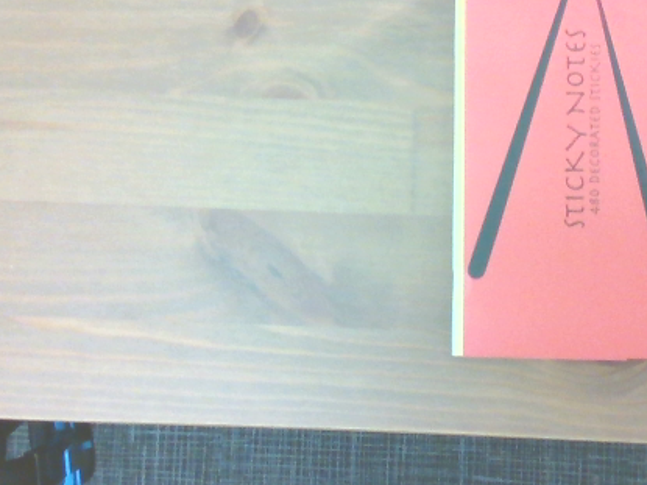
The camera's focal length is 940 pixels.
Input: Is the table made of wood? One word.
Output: Yes
Input: Quick sanity check: the spot at (219, 53) more than 20 inches out from the camera? Return a boolean.
Output: False
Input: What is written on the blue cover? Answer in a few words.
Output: The cover is pink; it says "Sticky Notes, 480 decorated stickies".
Input: What's the range from the camera to the spot at (45, 159)? Use inches.
Output: 15.0 inches.
Input: What's the distance from my viewpoint to the spot at (633, 350)? Use inches.
Output: 13.9 inches.
Input: How far into the scene is the booklet at (619, 125), counting from the camera? Use inches.
Output: 13.9 inches.
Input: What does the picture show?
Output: A pink sticky notes booklet lies on a light wooden table, with a grey woven surface and part of a dark object below the table's edge.
